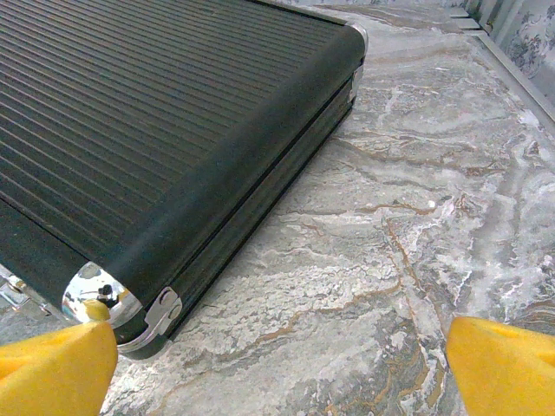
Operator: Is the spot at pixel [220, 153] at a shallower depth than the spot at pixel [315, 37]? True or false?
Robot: True
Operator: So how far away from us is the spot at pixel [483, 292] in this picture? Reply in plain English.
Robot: I'd estimate 6.5 inches.
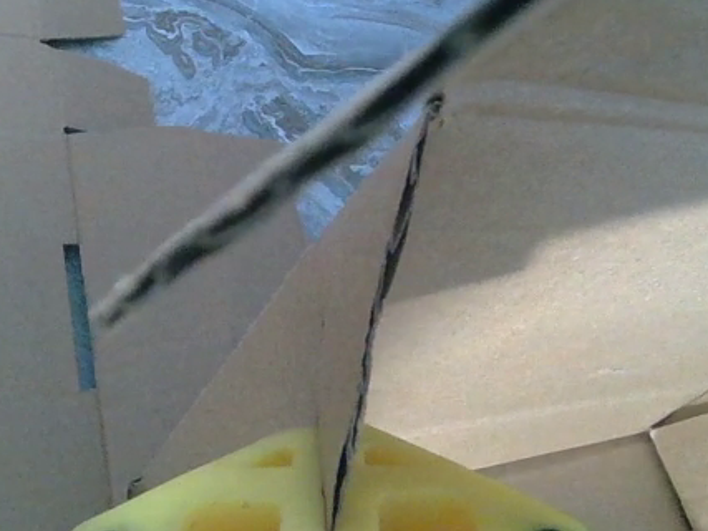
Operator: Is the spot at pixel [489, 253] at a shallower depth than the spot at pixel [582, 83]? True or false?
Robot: False
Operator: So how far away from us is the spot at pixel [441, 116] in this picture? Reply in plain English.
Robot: I'd estimate 3.4 inches.
